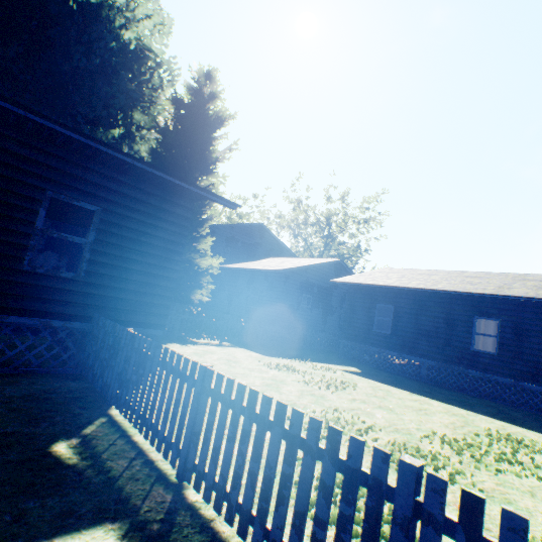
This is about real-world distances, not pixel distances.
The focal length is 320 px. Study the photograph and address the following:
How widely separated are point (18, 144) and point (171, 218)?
319 centimetres

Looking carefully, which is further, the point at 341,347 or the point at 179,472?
the point at 341,347

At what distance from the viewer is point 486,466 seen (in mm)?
5701

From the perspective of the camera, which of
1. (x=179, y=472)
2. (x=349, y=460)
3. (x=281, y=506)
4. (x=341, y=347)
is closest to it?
(x=349, y=460)

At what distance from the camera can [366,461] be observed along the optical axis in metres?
5.19

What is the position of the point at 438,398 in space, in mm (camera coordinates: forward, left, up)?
(12128, -6368, -4815)

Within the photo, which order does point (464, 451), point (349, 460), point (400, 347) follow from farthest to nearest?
point (400, 347), point (464, 451), point (349, 460)

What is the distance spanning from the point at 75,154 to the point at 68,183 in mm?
614

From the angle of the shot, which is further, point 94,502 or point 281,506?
point 94,502

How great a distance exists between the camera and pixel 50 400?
5.38 m

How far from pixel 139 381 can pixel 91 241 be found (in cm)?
362

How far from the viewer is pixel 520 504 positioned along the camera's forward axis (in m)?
4.66

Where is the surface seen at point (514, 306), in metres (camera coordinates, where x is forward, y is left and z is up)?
(13.88, -10.72, -1.55)

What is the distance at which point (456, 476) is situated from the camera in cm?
522

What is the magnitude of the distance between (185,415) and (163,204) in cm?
560

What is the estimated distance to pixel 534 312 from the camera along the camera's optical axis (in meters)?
13.3

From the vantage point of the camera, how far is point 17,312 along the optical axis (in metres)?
6.29

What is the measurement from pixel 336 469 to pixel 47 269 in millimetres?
6634

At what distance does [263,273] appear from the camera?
22.5m

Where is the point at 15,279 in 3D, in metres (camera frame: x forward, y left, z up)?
(6.24, 4.79, -0.15)

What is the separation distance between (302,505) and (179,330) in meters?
12.9

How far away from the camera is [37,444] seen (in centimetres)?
400
